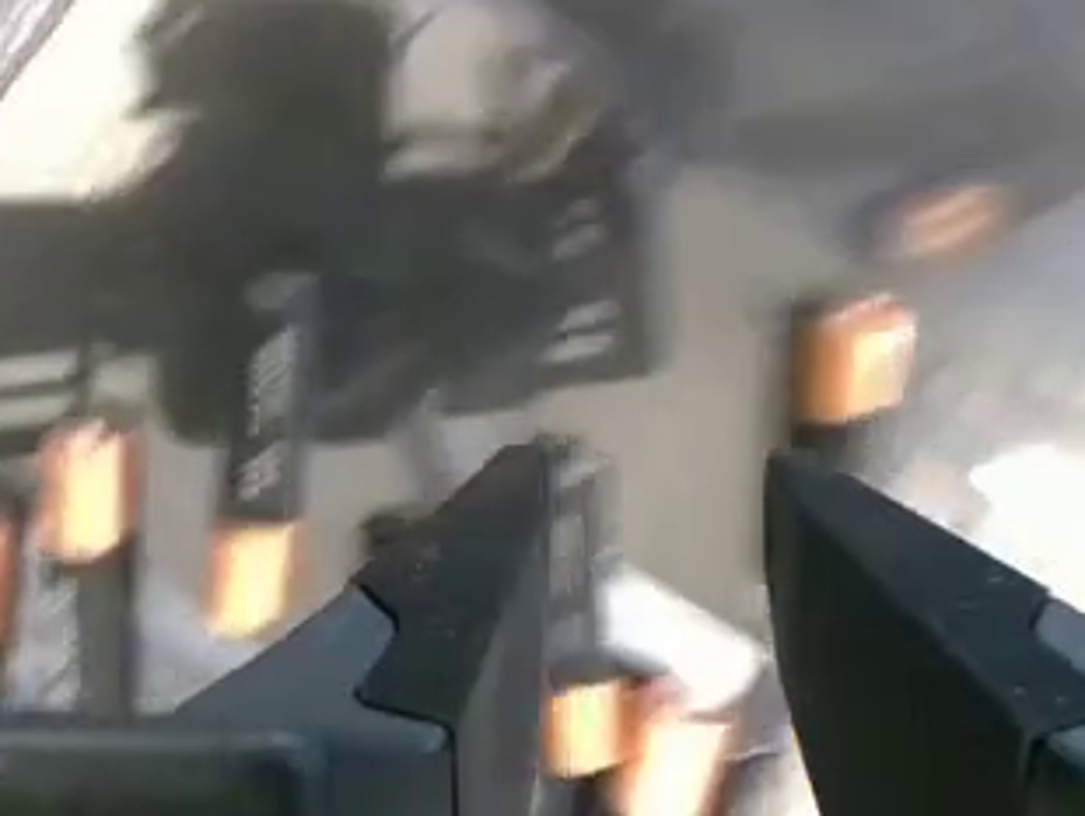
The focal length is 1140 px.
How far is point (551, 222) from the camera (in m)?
0.158
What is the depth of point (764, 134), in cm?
16.3
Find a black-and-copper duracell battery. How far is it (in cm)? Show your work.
Location: (267, 446)
Edges: (241, 634), (293, 273)
Size in the image = sqrt((293 - 241)**2 + (634 - 273)**2) = 365 px
Real size ~ 5.1 cm
Distance = focal length * real size / size in the image = 1140 * 5.1 / 365 = 15.9 cm
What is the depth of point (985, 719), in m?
0.060
